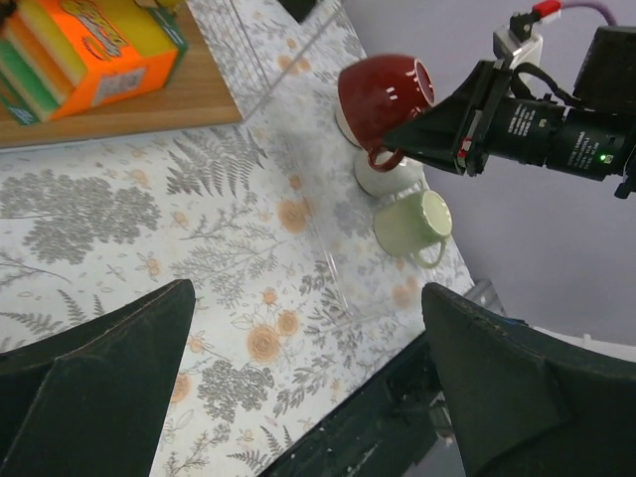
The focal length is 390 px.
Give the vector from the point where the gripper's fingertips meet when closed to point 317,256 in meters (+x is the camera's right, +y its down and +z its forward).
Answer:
(0.011, 0.002, 0.371)

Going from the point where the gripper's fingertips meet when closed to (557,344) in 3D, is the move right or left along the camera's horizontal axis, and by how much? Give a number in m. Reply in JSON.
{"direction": "right", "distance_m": 0.057}

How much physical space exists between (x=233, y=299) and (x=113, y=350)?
0.337m

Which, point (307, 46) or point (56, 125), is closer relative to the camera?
point (56, 125)

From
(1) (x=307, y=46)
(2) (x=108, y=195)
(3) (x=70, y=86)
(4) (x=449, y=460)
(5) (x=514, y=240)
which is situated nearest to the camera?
(3) (x=70, y=86)

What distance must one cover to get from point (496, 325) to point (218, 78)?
0.487 metres

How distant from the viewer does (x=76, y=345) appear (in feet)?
0.273

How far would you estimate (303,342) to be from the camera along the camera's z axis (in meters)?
0.461

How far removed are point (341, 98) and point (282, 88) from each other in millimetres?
189

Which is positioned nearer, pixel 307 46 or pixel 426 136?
pixel 426 136

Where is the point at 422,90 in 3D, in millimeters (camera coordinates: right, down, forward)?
(120, -161, 414)

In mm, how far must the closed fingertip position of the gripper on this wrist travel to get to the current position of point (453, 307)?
55

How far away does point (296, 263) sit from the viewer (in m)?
0.494

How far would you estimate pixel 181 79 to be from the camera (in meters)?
0.456

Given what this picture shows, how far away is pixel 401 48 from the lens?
2.515ft

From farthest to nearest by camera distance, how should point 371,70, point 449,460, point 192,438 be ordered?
point 449,460 > point 371,70 > point 192,438

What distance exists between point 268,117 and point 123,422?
1.651 feet

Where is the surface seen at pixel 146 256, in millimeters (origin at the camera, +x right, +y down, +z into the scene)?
(-159, 14, 378)

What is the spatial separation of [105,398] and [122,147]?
0.370 meters

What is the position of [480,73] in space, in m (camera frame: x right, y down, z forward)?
(0.162, -0.161, 0.368)

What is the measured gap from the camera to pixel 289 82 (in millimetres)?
602

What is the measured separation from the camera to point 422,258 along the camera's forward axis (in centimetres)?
66.0

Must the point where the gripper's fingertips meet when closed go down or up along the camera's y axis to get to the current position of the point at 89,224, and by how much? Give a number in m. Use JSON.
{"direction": "up", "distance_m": 0.035}

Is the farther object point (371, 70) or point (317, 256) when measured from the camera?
point (317, 256)

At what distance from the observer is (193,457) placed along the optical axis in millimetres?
346

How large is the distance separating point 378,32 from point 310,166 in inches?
16.10

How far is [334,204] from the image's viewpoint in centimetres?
57.6
